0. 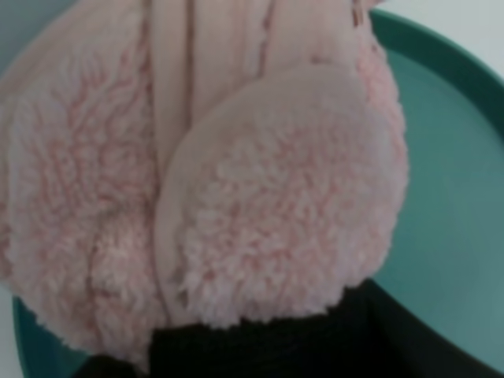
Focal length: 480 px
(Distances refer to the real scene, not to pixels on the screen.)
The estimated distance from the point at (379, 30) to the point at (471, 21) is four centimetres.
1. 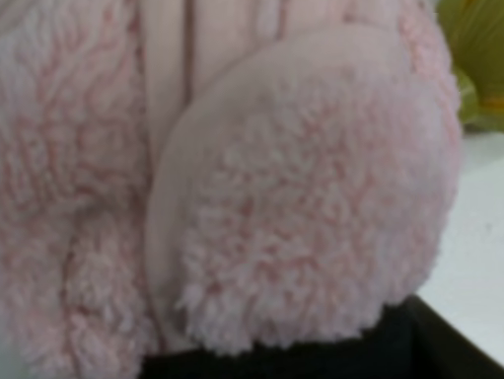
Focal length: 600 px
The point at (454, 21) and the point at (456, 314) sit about eight centimetres from each other.
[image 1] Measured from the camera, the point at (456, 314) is sixteen centimetres away.
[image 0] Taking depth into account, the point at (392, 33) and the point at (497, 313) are ten centimetres apart.
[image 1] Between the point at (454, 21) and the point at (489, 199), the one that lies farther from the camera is the point at (489, 199).
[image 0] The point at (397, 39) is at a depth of eighteen centimetres.
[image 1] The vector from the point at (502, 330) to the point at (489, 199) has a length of four centimetres.
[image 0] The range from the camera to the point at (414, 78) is eighteen centimetres.
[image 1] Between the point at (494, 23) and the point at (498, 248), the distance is six centimetres.
